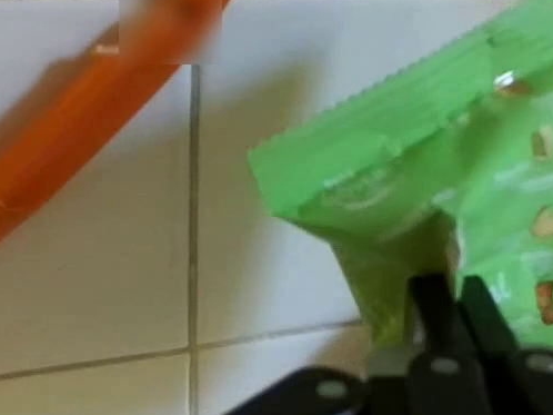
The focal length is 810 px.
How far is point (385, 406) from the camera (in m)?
0.125
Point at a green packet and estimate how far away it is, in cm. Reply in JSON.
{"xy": [438, 174], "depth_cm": 15.1}
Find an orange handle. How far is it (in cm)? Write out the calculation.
Position in the image: (127, 71)
Edge pixels: (49, 106), (97, 153)
Apparent size = sqrt((97 - 49)**2 + (153 - 106)**2) = 67 px
Real size ~ 1.5 cm
Depth = focal length * real size / apparent size = 810 * 1.5 / 67 = 18.1 cm
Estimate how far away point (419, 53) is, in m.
0.222
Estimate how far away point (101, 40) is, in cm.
19.3
